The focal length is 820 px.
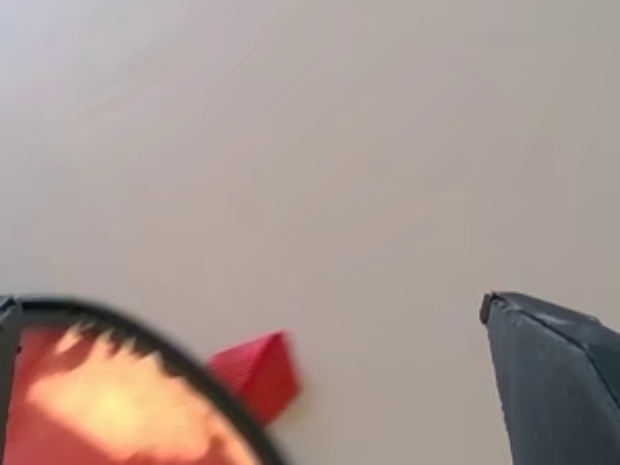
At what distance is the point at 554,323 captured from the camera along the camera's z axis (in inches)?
4.22

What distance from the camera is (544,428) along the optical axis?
105mm

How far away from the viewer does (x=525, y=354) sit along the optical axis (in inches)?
4.39

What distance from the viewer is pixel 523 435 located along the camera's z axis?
11.0cm

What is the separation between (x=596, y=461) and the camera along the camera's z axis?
0.093 metres

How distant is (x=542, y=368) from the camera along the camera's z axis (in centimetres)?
10.7
